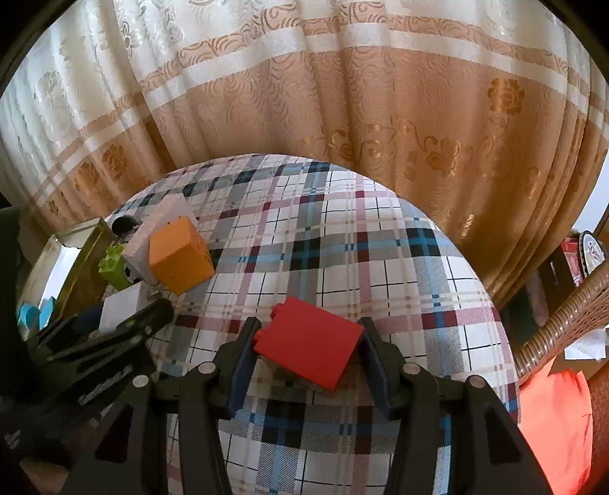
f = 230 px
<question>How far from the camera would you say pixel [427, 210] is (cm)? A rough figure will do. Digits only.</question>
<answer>43</answer>
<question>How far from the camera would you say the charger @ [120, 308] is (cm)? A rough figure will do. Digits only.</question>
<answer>14</answer>
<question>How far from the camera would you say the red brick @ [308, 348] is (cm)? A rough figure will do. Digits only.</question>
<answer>9</answer>
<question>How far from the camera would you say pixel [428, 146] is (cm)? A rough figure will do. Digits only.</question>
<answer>33</answer>
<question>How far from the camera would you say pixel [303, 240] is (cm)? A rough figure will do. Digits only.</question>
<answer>17</answer>
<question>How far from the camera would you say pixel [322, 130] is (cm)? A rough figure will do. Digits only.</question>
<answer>26</answer>
